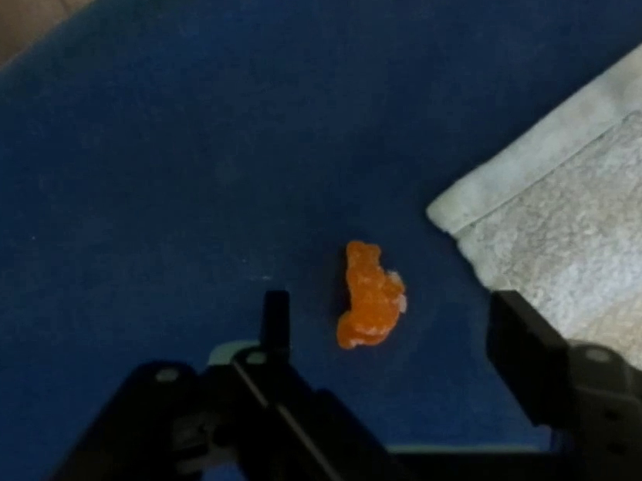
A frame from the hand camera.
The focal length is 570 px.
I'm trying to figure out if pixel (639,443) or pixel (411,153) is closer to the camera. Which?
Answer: pixel (639,443)
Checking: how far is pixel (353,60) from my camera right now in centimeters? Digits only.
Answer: 17.8
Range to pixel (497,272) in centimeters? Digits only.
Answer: 18.5
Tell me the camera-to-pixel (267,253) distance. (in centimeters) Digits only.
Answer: 18.9
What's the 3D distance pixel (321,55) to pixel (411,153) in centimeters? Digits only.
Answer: 4.2
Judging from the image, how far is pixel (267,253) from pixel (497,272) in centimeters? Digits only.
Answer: 7.5
